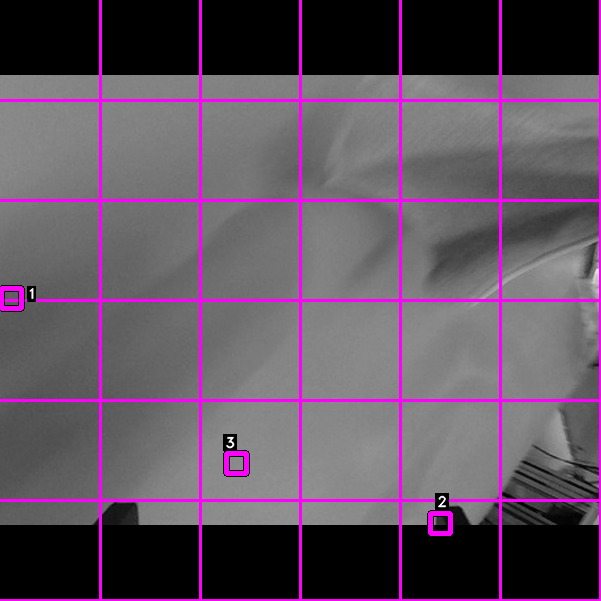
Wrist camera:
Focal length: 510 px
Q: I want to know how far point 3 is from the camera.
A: about 533 mm
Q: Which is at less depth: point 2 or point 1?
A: point 2
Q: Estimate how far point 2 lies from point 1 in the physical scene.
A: about 364 mm
